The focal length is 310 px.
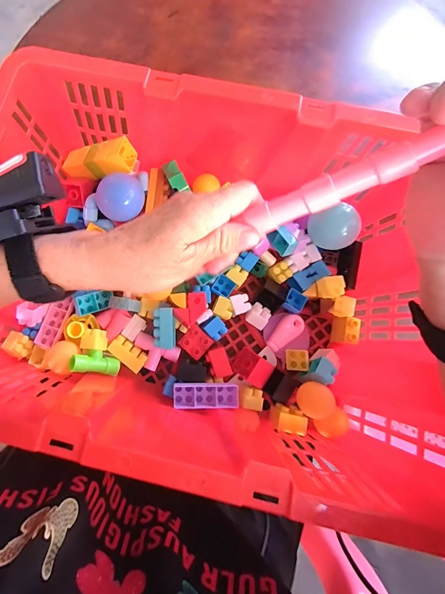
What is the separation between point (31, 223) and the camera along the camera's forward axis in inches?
6.62

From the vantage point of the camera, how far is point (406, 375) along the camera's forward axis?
0.368m

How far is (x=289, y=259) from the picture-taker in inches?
16.52

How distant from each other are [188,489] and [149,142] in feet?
1.170

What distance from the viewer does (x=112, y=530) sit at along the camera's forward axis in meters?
0.255

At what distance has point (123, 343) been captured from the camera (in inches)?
14.33

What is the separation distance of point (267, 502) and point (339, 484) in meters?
0.072

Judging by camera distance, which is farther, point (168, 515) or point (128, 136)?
point (128, 136)

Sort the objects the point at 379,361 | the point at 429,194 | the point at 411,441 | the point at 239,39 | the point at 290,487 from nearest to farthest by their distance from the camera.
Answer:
the point at 429,194 < the point at 290,487 < the point at 411,441 < the point at 379,361 < the point at 239,39

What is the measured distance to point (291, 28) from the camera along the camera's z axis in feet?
1.729

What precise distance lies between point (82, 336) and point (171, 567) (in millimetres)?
221

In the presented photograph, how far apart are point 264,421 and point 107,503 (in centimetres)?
19.4

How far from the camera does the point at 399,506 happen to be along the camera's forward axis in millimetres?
278

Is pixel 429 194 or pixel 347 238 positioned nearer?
pixel 429 194

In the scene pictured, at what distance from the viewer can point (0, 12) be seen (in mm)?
921

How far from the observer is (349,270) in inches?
16.42

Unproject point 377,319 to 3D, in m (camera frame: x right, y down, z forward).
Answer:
(0.166, 0.019, 0.395)

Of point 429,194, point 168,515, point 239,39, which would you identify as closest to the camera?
point 429,194

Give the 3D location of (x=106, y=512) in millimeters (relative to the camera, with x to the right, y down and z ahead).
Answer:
(-100, 173, 258)

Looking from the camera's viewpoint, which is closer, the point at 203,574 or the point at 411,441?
the point at 203,574

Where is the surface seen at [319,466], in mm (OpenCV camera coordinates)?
(77, 144, 309)

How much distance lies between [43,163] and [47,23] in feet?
1.637

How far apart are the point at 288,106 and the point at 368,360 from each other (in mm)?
293
